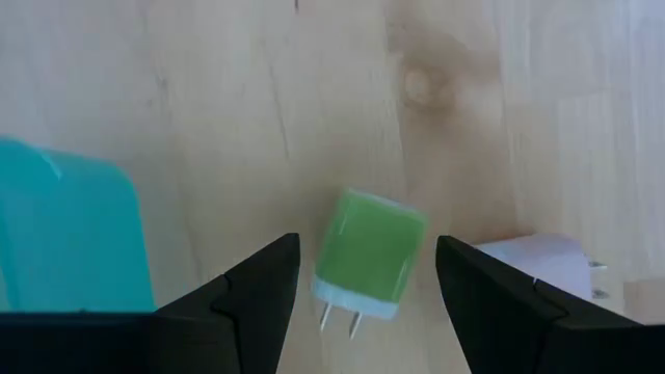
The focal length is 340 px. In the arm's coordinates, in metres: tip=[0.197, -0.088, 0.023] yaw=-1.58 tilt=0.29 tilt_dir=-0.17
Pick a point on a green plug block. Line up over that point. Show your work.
Green plug block: at (370, 252)
Where the gripper would land: (361, 240)
Error right in the picture ≈ 0.003 m
Error up in the picture ≈ -0.005 m
Picture right, in the arm's axes = (cos(yaw), sin(yaw)) = (cos(-1.58), sin(-1.58)) = (-0.009, -1.000)
Picture up, in the arm's axes = (-sin(yaw), cos(yaw)) = (1.000, -0.009)
Move = error right · picture right + error up · picture up = 0.003 · (-0.009, -1.000) + (-0.005) · (1.000, -0.009) = (-0.005, -0.003) m
Goal = tip + move = (0.197, -0.088) + (-0.005, -0.003) = (0.192, -0.091) m
Distance to move = √((-0.005)² + (-0.003)²) = 0.006 m
Lined up before moving (within 0.02 m)? 0.006 < 0.02, so yes
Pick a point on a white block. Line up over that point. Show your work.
White block: at (540, 259)
Where the gripper would land: (361, 240)
Error right in the picture ≈ 0.068 m
Error up in the picture ≈ -0.008 m
Picture right, in the arm's axes = (cos(yaw), sin(yaw)) = (cos(-1.58), sin(-1.58)) = (-0.009, -1.000)
Picture up, in the arm's axes = (-sin(yaw), cos(yaw)) = (1.000, -0.009)
Move = error right · picture right + error up · picture up = 0.068 · (-0.009, -1.000) + (-0.008) · (1.000, -0.009) = (-0.009, -0.068) m
Goal = tip + move = (0.197, -0.088) + (-0.009, -0.068) = (0.188, -0.156) m
Distance to move = √((-0.009)² + (-0.068)²) = 0.069 m
Lined up before moving (within 0.02 m)? 0.069 ≥ 0.02, so no
